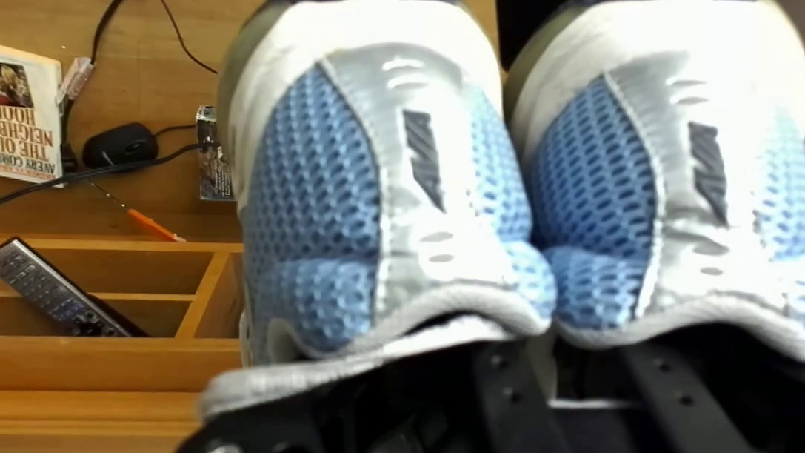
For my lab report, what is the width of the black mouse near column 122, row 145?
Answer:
4.7 cm
